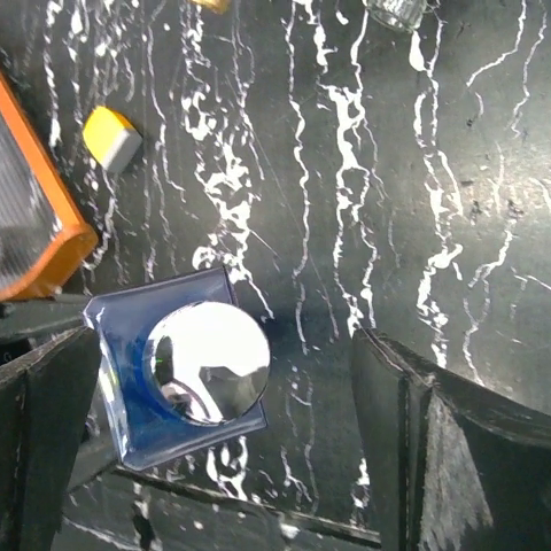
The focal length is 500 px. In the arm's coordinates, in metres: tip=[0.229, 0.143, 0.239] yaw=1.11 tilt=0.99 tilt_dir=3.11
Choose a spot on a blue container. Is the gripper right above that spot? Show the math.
Blue container: pixel (154, 435)
Spot straight below the gripper: (224, 339)
Error right in the image ≈ -0.025 m
Error up in the image ≈ -0.033 m
Image right, in the arm's axes = (cos(yaw), sin(yaw)) = (cos(1.11), sin(1.11)) = (0.445, 0.896)
Image up, in the arm's axes = (-sin(yaw), cos(yaw)) = (-0.896, 0.445)
Move = error right × image right + error up × image up = -0.025 × (0.445, 0.896) + (-0.033) × (-0.896, 0.445) = (0.018, -0.037) m
New position = tip + move = (0.229, 0.143) + (0.018, -0.037) = (0.247, 0.106) m
Length of the move = √(0.018² + (-0.037)²) = 0.041 m
Lined up (within 0.02 m)? 0.041 ≥ 0.02, so no
